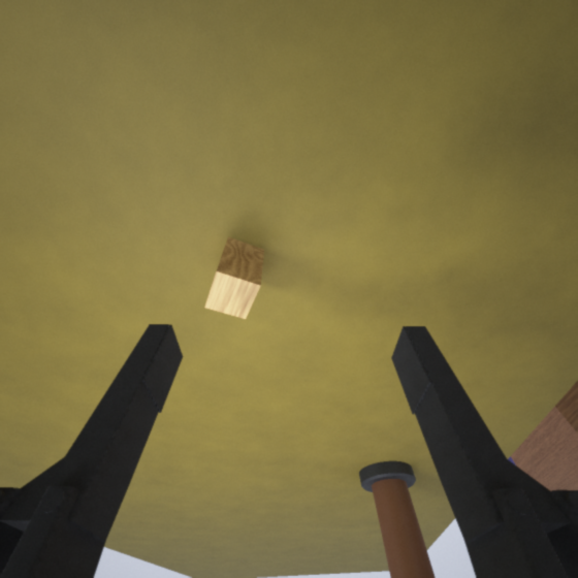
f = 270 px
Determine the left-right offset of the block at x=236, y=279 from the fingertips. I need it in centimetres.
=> It's 3.0 centimetres to the left.
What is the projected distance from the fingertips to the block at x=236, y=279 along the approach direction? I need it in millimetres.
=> The block at x=236, y=279 is 45 millimetres ahead.
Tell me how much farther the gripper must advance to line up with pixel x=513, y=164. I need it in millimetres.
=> 91 millimetres from the fingertips.
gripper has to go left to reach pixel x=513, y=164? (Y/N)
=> N
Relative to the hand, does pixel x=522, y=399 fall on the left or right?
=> Right.
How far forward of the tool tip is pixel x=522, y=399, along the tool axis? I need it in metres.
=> I'd say 0.099 metres.
